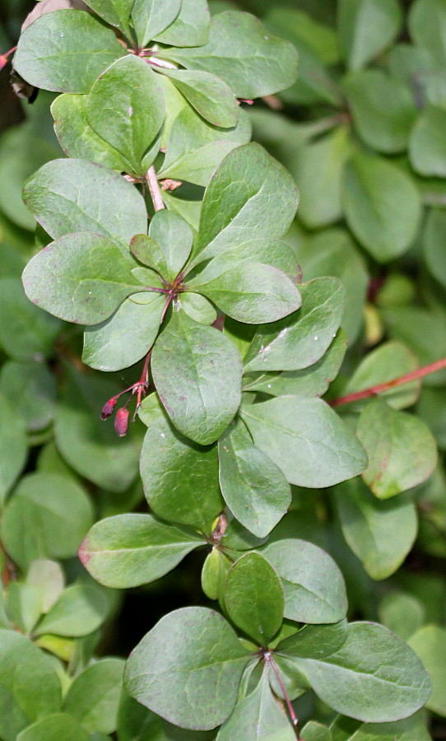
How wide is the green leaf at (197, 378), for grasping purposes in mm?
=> 18 millimeters
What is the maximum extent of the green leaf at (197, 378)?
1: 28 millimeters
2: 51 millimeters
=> 1
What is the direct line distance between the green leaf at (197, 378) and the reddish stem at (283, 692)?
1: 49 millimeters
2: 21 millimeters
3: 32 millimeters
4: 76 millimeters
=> 4
